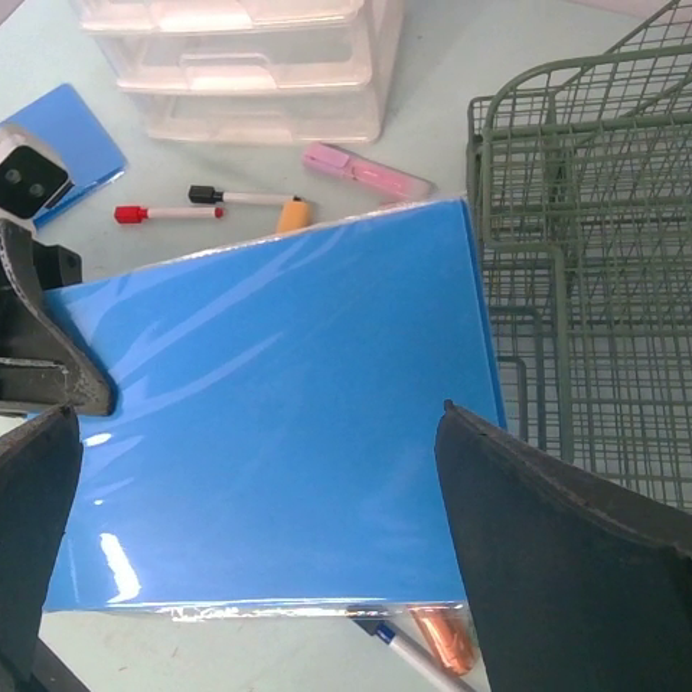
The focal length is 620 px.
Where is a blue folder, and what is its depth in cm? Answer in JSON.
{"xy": [286, 346], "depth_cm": 27.0}
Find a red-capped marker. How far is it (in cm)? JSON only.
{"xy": [129, 215], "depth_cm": 58.1}
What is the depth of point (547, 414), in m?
0.424
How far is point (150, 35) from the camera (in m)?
0.498
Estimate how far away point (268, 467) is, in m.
0.263
